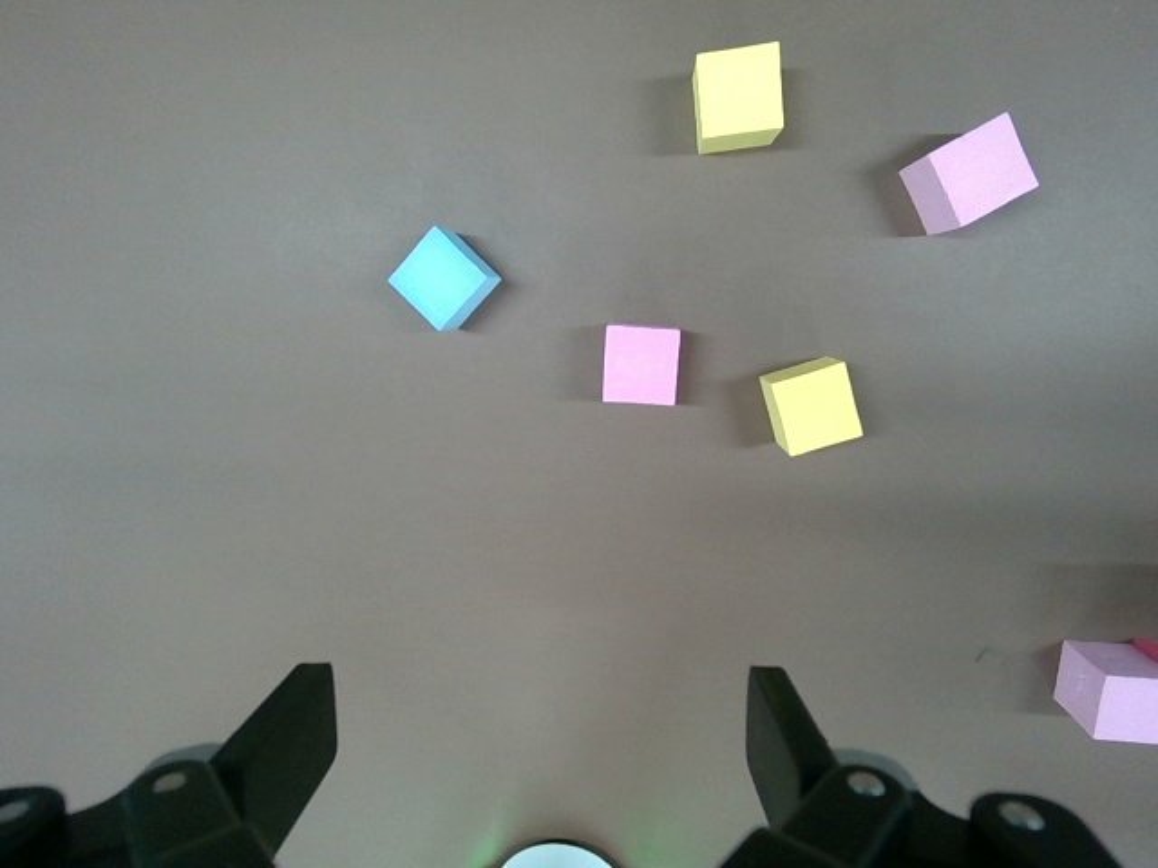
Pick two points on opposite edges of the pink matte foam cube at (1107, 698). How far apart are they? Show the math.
True size ~ 8.3 cm
Opposite edges: (1105, 737), (1110, 644)
Size in pixels = sqrt((1110 - 1105)**2 + (737 - 644)**2) = 93 px
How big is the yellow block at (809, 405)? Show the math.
True size ~ 6.8 cm
Opposite edges: (769, 417), (853, 394)
Size in pixels = sqrt((853 - 769)**2 + (417 - 394)**2) = 87 px
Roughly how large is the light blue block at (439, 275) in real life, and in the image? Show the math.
True size ~ 6.6 cm
Opposite edges: (412, 252), (475, 307)
Size in pixels = sqrt((475 - 412)**2 + (307 - 252)**2) = 84 px
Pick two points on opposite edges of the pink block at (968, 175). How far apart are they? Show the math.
True size ~ 5.9 cm
Opposite edges: (951, 141), (987, 212)
Size in pixels = sqrt((987 - 951)**2 + (212 - 141)**2) = 80 px
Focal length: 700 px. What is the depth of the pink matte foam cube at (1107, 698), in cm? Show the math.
Depth = focal length * true size / size in pixels = 700 * 8.3 / 93 = 62.5 cm
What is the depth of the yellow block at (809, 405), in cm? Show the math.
Depth = focal length * true size / size in pixels = 700 * 6.8 / 87 = 54.7 cm
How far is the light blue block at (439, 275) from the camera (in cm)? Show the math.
Depth = focal length * true size / size in pixels = 700 * 6.6 / 84 = 55.0 cm
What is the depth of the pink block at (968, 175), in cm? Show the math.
Depth = focal length * true size / size in pixels = 700 * 5.9 / 80 = 51.6 cm
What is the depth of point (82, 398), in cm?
68.3
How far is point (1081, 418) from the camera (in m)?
0.604
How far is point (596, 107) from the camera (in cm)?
59.0
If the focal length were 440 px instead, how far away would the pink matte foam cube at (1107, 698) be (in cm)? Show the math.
Depth = focal length * true size / size in pixels = 440 * 8.3 / 93 = 39.3 cm
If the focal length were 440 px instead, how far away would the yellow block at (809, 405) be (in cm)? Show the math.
Depth = focal length * true size / size in pixels = 440 * 6.8 / 87 = 34.4 cm
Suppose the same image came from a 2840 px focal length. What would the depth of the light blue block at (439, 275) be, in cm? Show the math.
Depth = focal length * true size / size in pixels = 2840 * 6.6 / 84 = 223.1 cm
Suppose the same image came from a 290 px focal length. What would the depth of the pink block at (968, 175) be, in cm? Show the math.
Depth = focal length * true size / size in pixels = 290 * 5.9 / 80 = 21.4 cm
